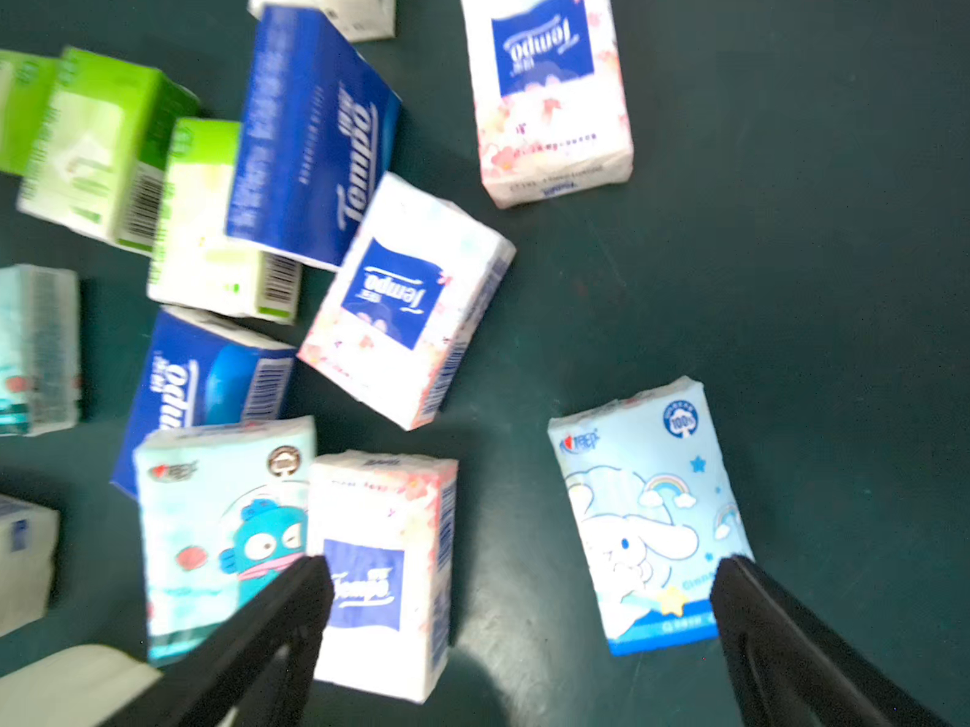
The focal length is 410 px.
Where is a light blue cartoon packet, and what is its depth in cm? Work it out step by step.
Position in the image: (653, 503)
Edge pixels: (581, 540), (733, 497)
Size in the image = sqrt((733 - 581)^2 + (540 - 497)^2) = 158 px
Physical size ≈ 5.0 cm
Distance from the camera = focal length * physical size / size in the image = 410 * 5.0 / 158 = 13.0 cm
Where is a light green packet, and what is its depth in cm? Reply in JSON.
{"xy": [114, 108], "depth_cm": 18.2}
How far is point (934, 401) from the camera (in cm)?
14.7
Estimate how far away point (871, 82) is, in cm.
15.7
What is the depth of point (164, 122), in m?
0.189
